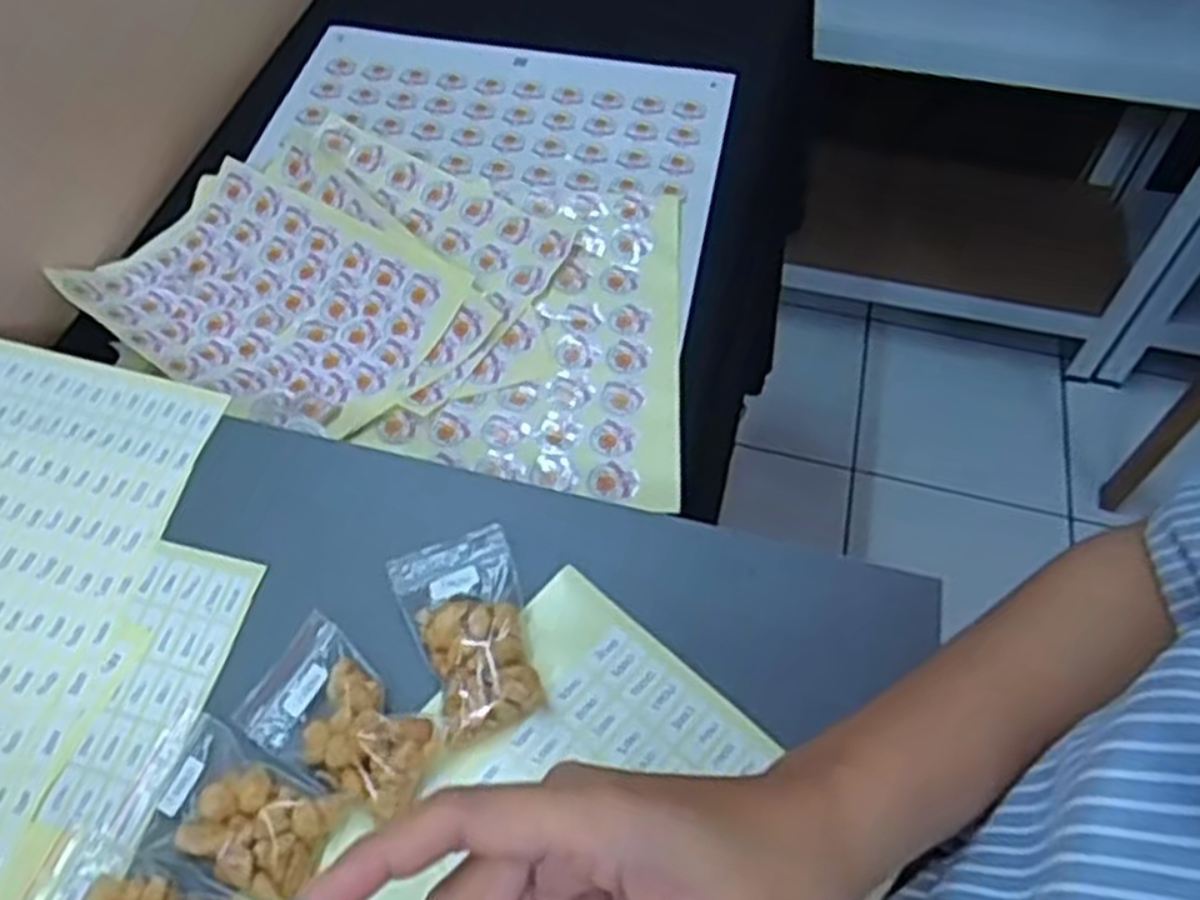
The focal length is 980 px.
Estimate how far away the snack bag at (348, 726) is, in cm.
37.3
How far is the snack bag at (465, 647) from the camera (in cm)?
39.5
